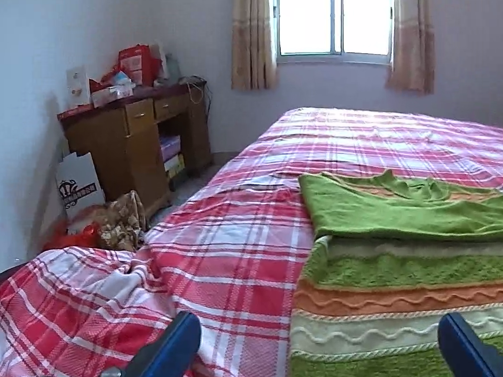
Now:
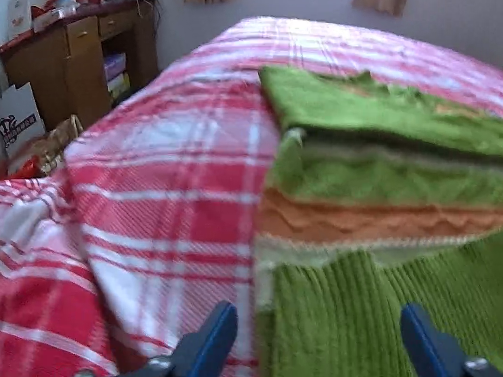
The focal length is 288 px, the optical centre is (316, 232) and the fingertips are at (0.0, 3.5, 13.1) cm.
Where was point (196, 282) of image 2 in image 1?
[252, 338]
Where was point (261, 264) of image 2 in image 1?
[294, 329]
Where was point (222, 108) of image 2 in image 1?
[271, 215]
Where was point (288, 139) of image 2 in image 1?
[318, 244]
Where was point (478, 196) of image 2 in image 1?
[467, 275]
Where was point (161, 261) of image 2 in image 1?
[229, 324]
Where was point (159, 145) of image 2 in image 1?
[225, 243]
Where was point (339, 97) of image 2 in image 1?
[361, 202]
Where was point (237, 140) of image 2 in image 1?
[282, 242]
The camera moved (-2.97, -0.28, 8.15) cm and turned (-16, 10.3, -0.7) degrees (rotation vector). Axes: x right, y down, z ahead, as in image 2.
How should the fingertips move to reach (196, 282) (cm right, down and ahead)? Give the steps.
In image 1: (252, 338)
Lens distortion: too large to triangulate
Estimated depth ≈ 13.7 cm
Right of the camera ≈ -6.2 cm
Down from the camera ≈ 2.6 cm
From the fingertips = (right, down, depth) − fingertips = (-6.2, 2.6, 13.7) − (0.0, 3.5, 13.1) = (-6.2, -0.9, 0.6) cm
Between the fingers? no
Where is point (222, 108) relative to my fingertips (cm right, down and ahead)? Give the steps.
In image 1: (271, 215)
Lens distortion: too large to triangulate
Estimated depth ≈ 24.5 cm
Right of the camera ≈ -9.0 cm
Down from the camera ≈ -11.7 cm
From the fingertips = (right, down, depth) − fingertips = (-9.0, -11.7, 24.5) − (0.0, 3.5, 13.1) = (-9.0, -15.2, 11.4) cm
Between the fingers? no
